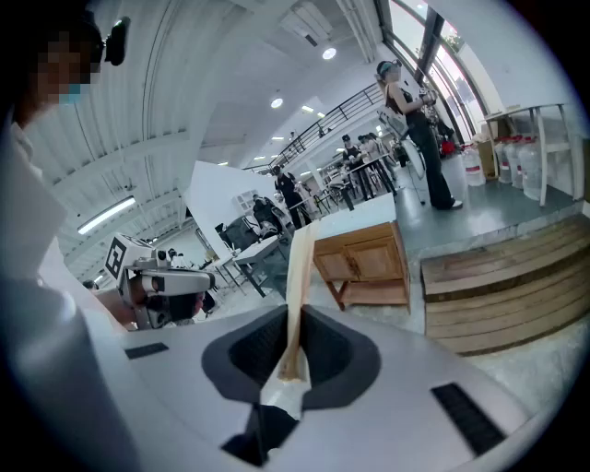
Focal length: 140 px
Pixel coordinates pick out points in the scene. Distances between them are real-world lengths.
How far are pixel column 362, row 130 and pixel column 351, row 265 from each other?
~575.0 cm
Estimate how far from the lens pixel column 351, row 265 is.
It's 81.0 cm away.
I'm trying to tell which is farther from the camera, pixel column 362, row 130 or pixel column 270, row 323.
Pixel column 362, row 130, by depth.
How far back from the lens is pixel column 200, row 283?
Roughly 15.5 cm.
